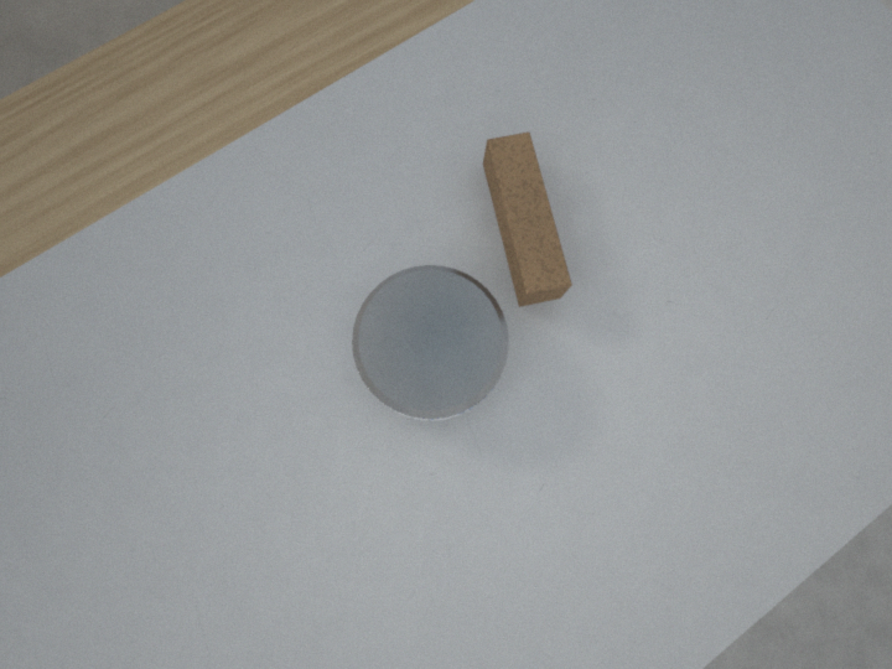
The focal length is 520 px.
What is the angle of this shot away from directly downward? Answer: Roughly 12°
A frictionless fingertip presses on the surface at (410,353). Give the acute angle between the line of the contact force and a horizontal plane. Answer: Roughly 90°
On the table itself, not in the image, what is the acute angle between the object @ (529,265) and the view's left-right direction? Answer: Roughly 78°
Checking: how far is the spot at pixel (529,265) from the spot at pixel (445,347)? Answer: Roughly 6.8 centimeters
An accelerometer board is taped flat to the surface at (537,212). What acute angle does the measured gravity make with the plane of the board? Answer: Roughly 90°
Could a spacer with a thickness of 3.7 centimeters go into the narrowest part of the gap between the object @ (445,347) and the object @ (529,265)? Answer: No
